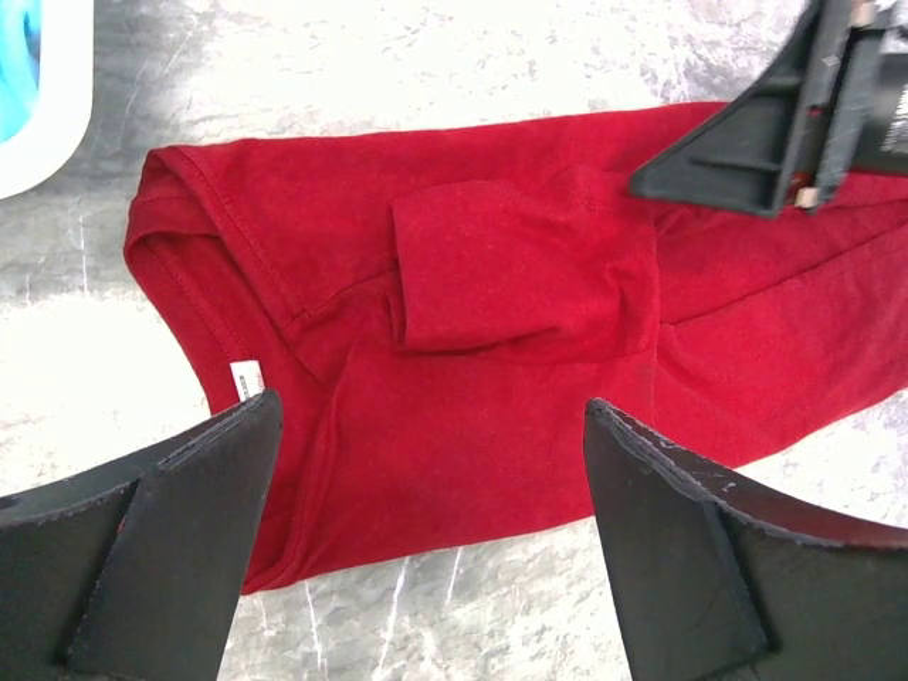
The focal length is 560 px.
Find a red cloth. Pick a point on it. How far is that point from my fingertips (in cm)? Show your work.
Where the fingertips would meet: pixel (429, 410), depth ≈ 14.9 cm
Red cloth: pixel (436, 290), depth ≈ 30.0 cm
Ahead = object depth - fingertip depth = 30.0 - 14.9 = 15.1 cm
Right of the fingertips ≈ -0.3 cm
Down from the fingertips ≈ -4.7 cm
Distance = √(ahead² + right² + down²) = √(15.1² + (-0.3)² + (-4.7)²) = 15.8 cm
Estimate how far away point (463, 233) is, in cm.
31.3
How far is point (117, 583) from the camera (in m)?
0.08
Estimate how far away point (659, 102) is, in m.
0.40
